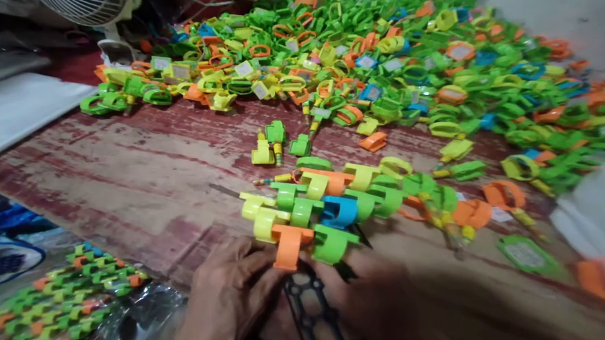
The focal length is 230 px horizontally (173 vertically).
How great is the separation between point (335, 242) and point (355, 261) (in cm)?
4.7

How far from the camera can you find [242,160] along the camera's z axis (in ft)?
1.21

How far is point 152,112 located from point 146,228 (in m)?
0.30

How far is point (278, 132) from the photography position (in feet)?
1.26

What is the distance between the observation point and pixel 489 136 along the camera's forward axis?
0.56m

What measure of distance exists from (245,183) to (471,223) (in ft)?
1.04

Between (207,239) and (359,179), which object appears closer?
(359,179)

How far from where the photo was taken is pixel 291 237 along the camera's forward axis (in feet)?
0.58

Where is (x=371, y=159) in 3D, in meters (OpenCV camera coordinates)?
(0.122, -0.028, 0.430)

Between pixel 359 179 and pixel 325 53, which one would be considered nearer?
pixel 359 179

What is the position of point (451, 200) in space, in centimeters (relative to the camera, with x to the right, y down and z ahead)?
(20.6, 5.5, 35.5)

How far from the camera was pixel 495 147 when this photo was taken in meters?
0.54

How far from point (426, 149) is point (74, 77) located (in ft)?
2.70

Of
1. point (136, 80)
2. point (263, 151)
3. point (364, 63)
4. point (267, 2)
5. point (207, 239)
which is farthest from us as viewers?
point (267, 2)

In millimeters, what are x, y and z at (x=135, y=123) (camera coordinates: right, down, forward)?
(-313, -116, 379)

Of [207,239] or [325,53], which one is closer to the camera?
[207,239]

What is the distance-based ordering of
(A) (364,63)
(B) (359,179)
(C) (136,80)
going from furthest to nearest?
1. (A) (364,63)
2. (C) (136,80)
3. (B) (359,179)

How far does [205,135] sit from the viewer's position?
1.286ft

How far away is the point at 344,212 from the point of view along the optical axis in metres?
0.21

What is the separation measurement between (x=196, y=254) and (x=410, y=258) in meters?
0.26

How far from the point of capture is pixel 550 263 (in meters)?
0.33

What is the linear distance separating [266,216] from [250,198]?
27 mm

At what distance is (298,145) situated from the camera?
0.39 m
